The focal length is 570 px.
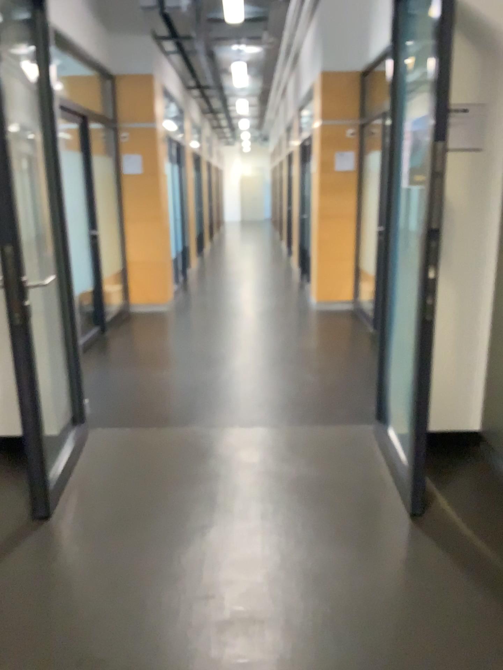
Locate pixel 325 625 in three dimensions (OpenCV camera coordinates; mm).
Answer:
(242, 979, 1900)

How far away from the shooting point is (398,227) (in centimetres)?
282

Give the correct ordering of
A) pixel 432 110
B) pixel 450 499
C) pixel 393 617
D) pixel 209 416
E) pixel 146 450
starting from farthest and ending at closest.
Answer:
pixel 209 416 → pixel 146 450 → pixel 450 499 → pixel 432 110 → pixel 393 617

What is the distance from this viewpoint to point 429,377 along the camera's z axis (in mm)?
2406

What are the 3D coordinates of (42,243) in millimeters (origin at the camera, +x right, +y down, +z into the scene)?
(-910, -388, 2455)

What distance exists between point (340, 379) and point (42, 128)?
2699mm

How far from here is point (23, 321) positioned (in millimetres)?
2314

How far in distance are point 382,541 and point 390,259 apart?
144 centimetres

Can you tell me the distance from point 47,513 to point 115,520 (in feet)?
1.00

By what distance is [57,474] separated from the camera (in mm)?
2781

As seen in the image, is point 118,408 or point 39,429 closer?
point 39,429

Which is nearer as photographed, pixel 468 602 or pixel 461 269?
pixel 468 602

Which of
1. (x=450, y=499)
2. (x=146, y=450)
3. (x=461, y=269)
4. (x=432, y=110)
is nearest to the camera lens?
(x=432, y=110)

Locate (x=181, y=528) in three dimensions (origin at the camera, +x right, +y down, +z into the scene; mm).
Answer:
(-309, 842, 2443)

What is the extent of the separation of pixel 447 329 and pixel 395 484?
905mm

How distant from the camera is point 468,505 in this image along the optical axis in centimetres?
260

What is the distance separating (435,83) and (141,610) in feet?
7.10

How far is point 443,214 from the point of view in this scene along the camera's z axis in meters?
2.31

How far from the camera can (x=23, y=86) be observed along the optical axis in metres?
2.19

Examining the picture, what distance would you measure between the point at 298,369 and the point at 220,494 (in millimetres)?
1945

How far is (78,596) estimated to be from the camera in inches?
80.6

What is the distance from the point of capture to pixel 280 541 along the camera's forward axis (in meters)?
2.34

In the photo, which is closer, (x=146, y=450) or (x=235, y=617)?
(x=235, y=617)
